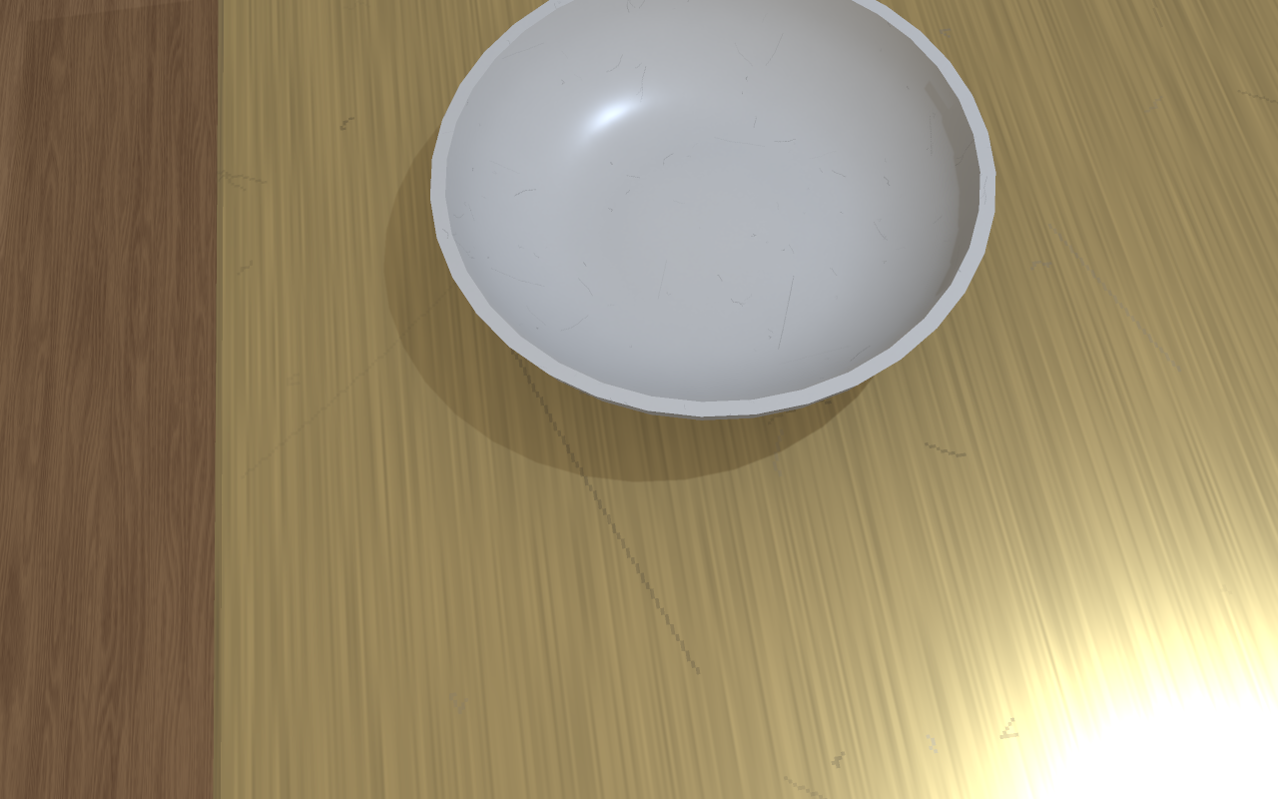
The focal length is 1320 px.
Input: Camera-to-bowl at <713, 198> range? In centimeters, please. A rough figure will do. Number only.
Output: 28
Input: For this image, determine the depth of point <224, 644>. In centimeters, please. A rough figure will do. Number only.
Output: 25
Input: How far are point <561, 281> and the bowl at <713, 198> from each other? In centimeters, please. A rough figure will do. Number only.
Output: 4
